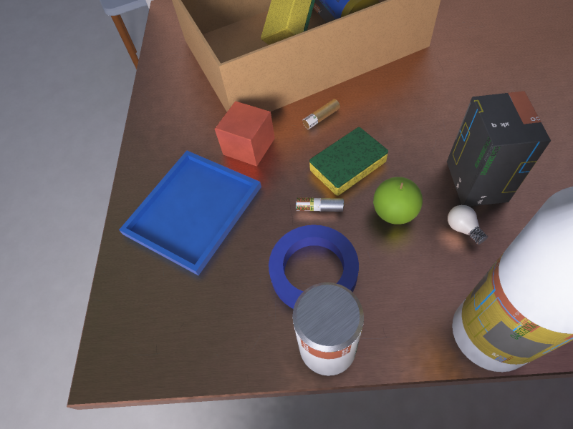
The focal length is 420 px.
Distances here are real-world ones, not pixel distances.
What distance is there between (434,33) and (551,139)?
29.0 cm

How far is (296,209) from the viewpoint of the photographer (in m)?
0.58

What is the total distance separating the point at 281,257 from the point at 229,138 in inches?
7.80

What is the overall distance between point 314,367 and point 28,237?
160.5 cm

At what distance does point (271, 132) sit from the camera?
63.9 centimetres

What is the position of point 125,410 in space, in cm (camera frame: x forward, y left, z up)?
(128.9, 49.9, -61.0)

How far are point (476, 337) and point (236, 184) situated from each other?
37.2 centimetres

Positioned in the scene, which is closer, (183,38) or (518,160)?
(518,160)

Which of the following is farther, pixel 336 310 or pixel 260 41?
pixel 260 41

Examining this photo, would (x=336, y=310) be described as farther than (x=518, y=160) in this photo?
No

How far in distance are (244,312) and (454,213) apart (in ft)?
0.97

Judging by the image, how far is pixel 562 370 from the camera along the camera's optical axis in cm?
45.3

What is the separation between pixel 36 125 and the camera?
1.99 metres

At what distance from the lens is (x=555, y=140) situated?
614mm

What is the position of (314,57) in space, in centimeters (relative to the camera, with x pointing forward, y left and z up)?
(64.6, -4.4, 24.4)

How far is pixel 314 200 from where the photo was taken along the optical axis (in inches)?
22.56

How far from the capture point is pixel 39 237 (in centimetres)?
165.1

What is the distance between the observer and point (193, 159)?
64.3cm

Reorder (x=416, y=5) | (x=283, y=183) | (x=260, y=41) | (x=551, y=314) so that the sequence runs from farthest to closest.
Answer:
(x=260, y=41)
(x=416, y=5)
(x=283, y=183)
(x=551, y=314)

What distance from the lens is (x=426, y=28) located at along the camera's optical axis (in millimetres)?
706

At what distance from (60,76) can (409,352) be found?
2.32m

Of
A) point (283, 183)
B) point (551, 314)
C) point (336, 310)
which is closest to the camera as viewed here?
point (551, 314)

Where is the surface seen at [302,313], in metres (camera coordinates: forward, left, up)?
(0.386, -0.015, -0.092)
